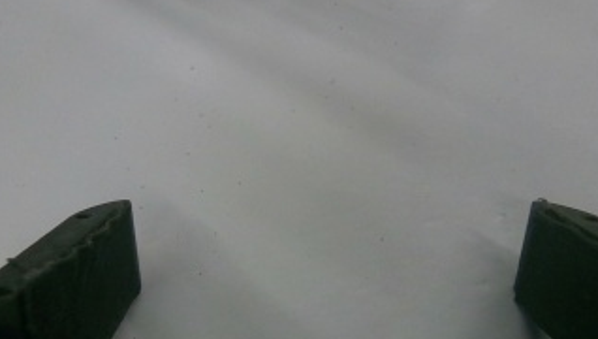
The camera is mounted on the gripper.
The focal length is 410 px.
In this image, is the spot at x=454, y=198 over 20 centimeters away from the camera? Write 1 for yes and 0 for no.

0

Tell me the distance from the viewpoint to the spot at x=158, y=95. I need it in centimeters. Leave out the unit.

12.5

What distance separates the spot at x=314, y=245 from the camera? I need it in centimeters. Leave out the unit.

10.2

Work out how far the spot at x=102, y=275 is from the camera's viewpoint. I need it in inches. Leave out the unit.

2.8

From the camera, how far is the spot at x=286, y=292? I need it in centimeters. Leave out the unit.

9.6

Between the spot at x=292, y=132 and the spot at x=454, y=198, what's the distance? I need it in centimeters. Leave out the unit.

4.8

